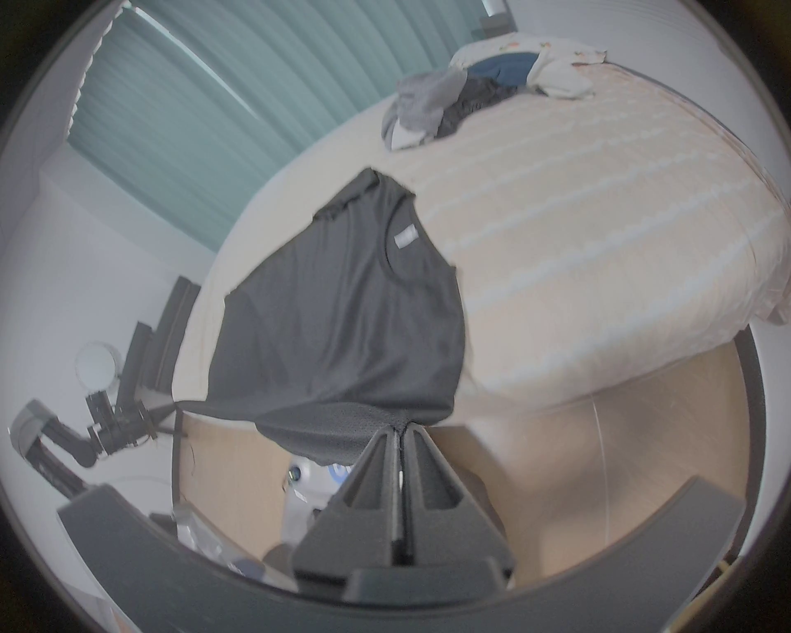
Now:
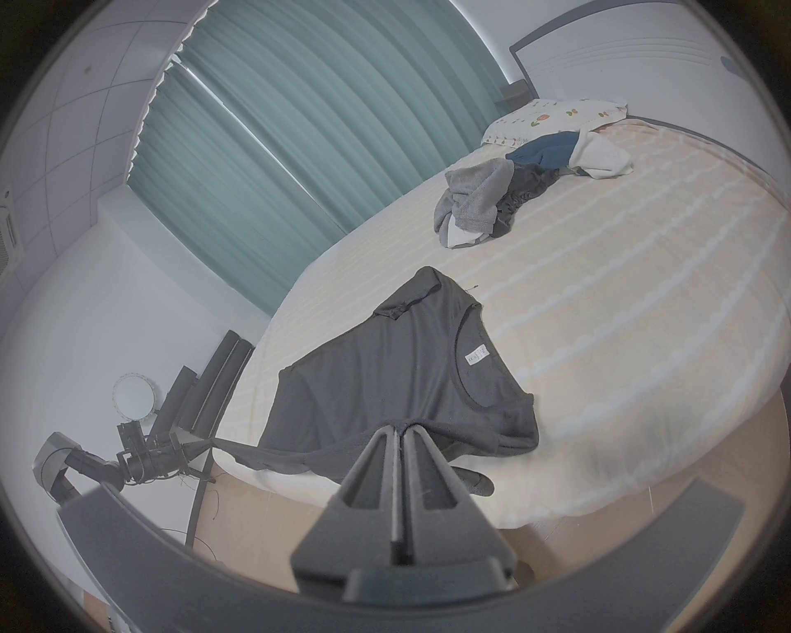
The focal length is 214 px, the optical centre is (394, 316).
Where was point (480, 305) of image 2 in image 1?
[414, 195]
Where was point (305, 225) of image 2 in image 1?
[252, 150]
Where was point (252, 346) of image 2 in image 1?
[201, 285]
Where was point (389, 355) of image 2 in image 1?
[323, 252]
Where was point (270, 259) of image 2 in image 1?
[215, 192]
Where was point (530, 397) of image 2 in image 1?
[453, 269]
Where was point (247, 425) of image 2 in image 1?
[198, 357]
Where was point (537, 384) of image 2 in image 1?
[461, 256]
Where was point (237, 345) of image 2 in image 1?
[189, 290]
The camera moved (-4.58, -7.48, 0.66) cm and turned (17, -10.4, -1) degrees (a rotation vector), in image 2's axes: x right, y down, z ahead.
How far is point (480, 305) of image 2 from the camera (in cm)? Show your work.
Match in image 1: (414, 195)
Lens distortion: too large to triangulate
Depth ≈ 33.1 cm
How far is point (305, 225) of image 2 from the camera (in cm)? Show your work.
Match in image 1: (252, 150)
Lens distortion: too large to triangulate
Depth ≈ 174.9 cm
